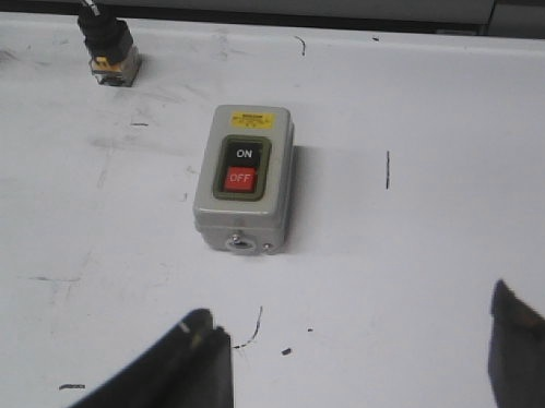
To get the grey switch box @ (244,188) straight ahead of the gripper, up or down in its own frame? down
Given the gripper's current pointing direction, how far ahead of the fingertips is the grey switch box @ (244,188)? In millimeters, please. roughly 229 mm
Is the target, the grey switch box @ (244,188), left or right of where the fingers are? left
